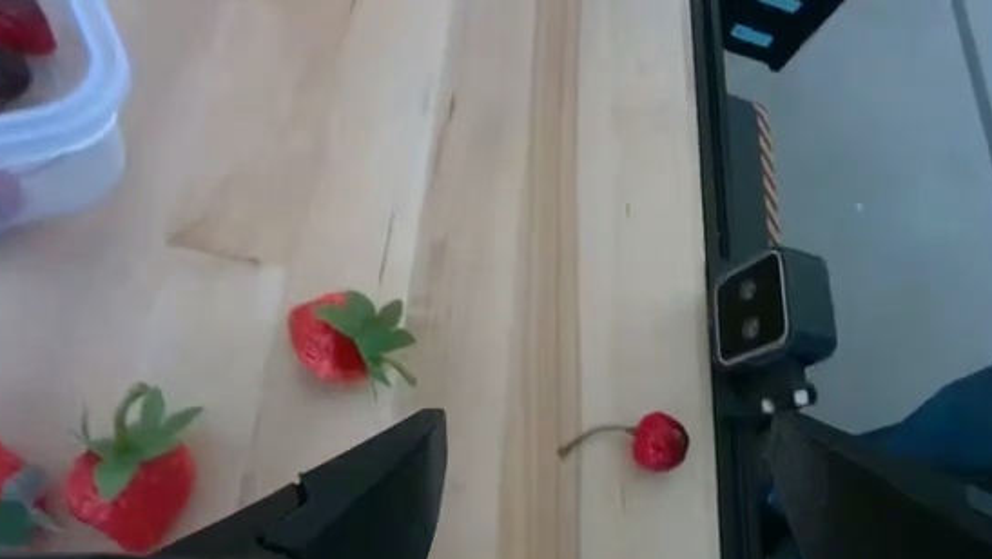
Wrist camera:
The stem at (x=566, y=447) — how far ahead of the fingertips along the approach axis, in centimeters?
About 12.4 cm

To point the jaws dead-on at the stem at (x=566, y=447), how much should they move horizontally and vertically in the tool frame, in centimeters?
Left by 0.7 cm, down by 7.7 cm

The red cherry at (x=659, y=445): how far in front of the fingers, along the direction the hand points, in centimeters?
About 12.1 cm

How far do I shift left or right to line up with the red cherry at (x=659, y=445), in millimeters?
Right by 32 mm

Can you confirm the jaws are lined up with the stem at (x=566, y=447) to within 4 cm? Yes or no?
No

